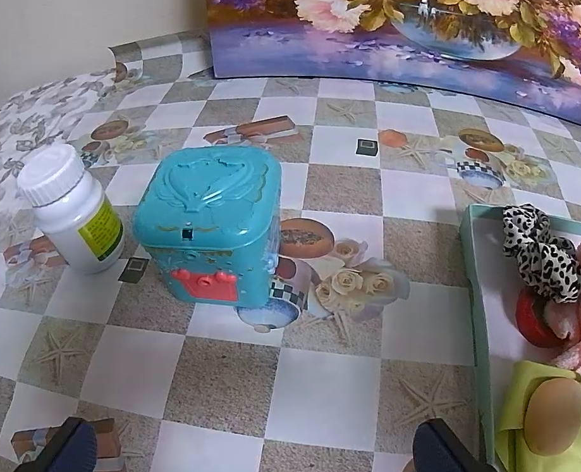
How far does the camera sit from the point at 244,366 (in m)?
0.238

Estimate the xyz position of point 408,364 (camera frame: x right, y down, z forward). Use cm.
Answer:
(7.8, 8.0, 23.3)

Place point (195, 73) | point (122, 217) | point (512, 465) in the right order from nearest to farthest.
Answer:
1. point (512, 465)
2. point (122, 217)
3. point (195, 73)

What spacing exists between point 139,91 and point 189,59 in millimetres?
87

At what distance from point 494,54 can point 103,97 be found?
539 millimetres

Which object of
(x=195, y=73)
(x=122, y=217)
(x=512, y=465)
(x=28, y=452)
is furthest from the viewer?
(x=195, y=73)

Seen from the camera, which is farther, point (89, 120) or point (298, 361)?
point (89, 120)

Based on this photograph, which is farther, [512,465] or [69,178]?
[69,178]

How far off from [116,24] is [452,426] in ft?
2.268

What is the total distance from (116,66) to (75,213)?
1.339 feet

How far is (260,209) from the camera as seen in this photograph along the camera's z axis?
0.210 metres

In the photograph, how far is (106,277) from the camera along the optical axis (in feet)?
0.956

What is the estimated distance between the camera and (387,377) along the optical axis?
0.749ft

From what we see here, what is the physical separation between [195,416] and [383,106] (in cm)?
37.3

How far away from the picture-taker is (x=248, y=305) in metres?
0.259

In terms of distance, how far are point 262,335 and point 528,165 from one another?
1.087 ft

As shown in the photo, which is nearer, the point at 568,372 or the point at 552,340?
the point at 568,372

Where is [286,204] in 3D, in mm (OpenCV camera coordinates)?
(-3, -27, 329)

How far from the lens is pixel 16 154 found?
446mm

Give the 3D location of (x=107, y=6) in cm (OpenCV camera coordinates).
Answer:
(-28.0, -39.5, 50.7)

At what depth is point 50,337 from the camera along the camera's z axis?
0.839 ft

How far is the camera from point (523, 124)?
0.408 metres

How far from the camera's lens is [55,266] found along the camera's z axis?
0.996 ft
